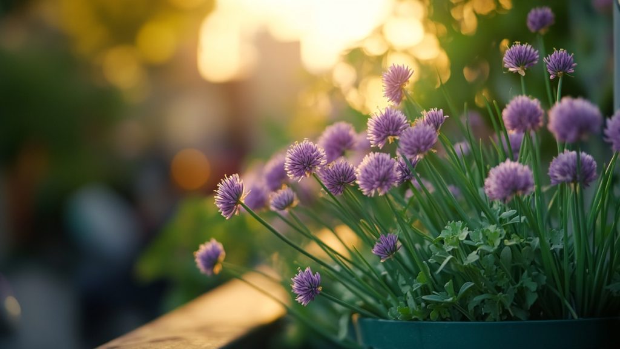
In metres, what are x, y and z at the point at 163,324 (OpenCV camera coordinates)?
(-0.32, 0.33, 1.43)

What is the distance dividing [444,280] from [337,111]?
0.91 metres

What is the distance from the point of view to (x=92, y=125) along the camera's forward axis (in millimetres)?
9797

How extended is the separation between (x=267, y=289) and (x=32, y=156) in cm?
804

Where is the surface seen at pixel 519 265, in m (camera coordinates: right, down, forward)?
(0.24, 0.10, 0.75)

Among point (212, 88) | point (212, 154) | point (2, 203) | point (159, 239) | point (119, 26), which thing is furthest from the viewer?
point (212, 88)

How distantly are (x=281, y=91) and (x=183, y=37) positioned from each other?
6.90 m

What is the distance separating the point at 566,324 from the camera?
0.72 meters

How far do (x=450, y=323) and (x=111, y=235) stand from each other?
6.23m

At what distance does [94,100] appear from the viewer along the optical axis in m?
9.73

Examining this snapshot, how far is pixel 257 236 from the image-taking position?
1623mm

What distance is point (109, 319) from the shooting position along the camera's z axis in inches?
190

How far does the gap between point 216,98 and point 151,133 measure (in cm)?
586

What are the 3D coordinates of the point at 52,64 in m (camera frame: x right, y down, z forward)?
(-3.60, -1.53, 9.14)

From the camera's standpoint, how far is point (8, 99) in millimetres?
8500

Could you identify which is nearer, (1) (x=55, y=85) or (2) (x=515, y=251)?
(2) (x=515, y=251)

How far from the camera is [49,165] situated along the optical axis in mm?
9477

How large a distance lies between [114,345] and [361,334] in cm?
50

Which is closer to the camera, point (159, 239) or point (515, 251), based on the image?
point (515, 251)

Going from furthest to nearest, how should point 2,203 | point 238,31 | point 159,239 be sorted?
point 2,203, point 238,31, point 159,239

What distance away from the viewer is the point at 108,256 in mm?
6195

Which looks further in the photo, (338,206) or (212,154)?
(212,154)

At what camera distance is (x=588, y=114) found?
560 millimetres
